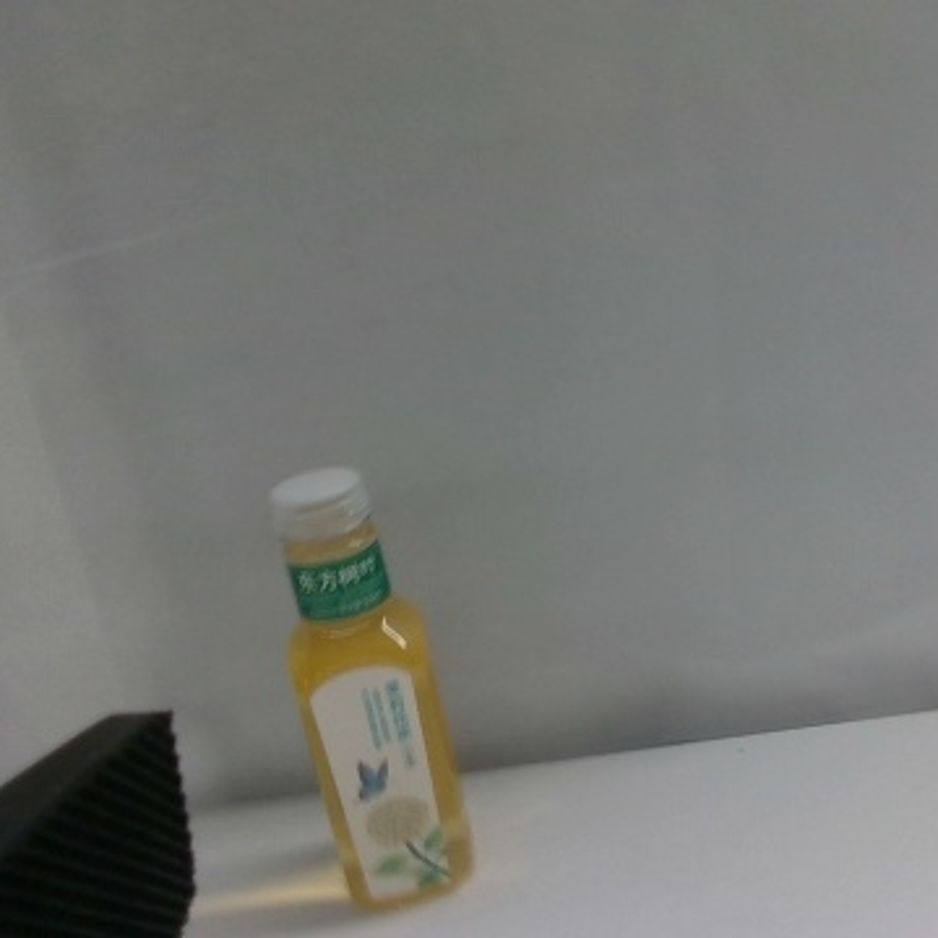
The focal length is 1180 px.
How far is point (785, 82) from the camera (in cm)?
54.8
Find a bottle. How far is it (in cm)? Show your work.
Location: (363, 678)
Edge pixels: (299, 701), (431, 671)
Size in the image = √((431 - 299)² + (701 - 671)²) = 135 px
Physical size ≈ 5.9 cm
Depth = focal length · physical size / size in the image = 1180 · 5.9 / 135 = 51.6 cm
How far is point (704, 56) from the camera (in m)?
0.541
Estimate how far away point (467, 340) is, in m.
0.588
